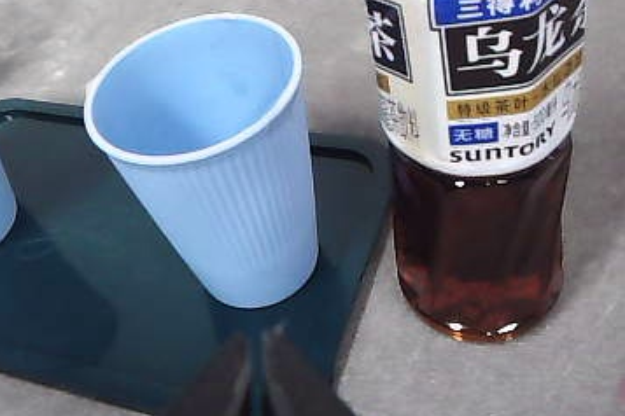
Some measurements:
The longest visible dimension of the cup @ (196,116) is 116 mm.
The estimated width of the cup @ (196,116) is 71 mm.
The cup @ (196,116) lies at roughly 335 mm from the camera.
